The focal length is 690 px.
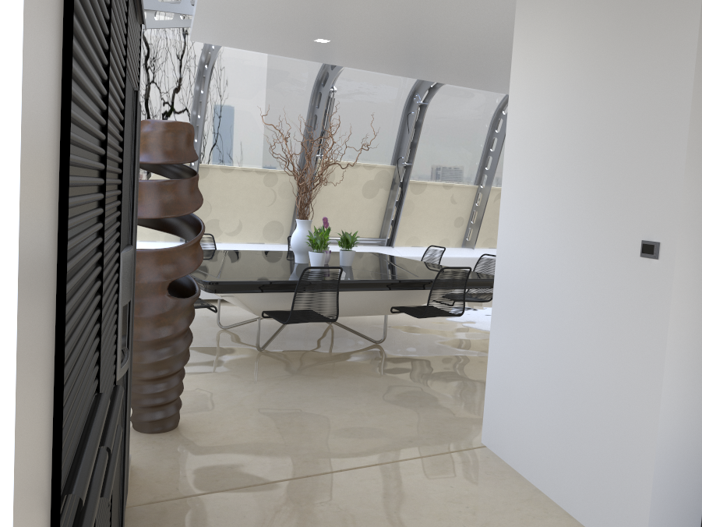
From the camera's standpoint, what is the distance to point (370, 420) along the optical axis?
15.0 ft

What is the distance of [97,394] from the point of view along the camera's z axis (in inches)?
58.2

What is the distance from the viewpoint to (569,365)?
3.38 metres

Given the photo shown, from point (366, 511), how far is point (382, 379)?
2.36 meters

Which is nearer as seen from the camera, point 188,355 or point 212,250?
point 188,355

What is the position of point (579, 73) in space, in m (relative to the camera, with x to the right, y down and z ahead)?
(1.12, -0.93, 3.37)

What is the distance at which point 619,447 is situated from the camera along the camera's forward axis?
3005mm

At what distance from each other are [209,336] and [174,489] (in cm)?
351

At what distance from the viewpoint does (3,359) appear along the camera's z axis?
0.67 meters

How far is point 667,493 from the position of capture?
283 cm

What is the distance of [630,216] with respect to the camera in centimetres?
297

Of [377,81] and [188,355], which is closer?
[188,355]

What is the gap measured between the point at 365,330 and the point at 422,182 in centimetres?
349

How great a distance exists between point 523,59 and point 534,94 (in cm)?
27

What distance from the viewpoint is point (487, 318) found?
8.77 m

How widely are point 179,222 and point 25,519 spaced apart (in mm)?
3652

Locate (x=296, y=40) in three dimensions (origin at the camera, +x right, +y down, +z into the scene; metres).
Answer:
(-0.52, -2.13, 6.57)

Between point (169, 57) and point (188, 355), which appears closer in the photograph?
point (188, 355)

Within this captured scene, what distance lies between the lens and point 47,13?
0.77m

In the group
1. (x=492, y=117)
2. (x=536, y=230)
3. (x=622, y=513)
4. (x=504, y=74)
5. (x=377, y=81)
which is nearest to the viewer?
(x=622, y=513)

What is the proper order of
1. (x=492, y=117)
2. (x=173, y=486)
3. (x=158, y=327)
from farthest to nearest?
(x=492, y=117), (x=158, y=327), (x=173, y=486)

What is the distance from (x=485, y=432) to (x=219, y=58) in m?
5.79

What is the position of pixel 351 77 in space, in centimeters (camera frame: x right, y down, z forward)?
(0, -245, 906)
